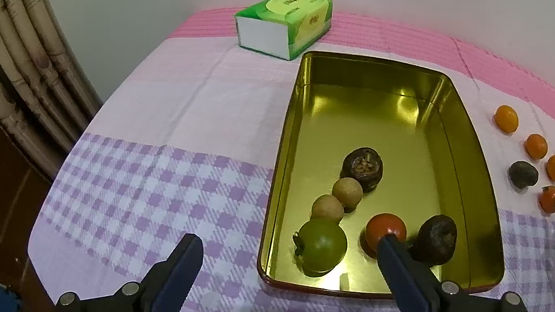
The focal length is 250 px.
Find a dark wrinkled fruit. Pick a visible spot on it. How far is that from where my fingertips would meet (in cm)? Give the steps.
Where the fingertips would meet: at (289, 234), depth ≈ 13.1 cm
Dark wrinkled fruit: at (361, 168), depth ≈ 20.1 cm
Forward = object depth − fingertip depth = 20.1 − 13.1 = 7.0 cm
Right of the fingertips ≈ 6.0 cm
Down from the fingertips ≈ -3.5 cm
Distance = √(forward² + right² + down²) = √(7.0² + 6.0² + (-3.5)²) = 9.9 cm
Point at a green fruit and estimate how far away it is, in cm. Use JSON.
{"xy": [323, 246], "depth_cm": 15.6}
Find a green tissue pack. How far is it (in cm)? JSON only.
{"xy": [286, 25], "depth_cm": 28.3}
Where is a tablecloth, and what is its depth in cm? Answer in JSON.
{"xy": [161, 136], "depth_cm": 25.5}
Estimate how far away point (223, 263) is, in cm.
18.1
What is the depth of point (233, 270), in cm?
17.7
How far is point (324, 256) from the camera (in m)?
0.156
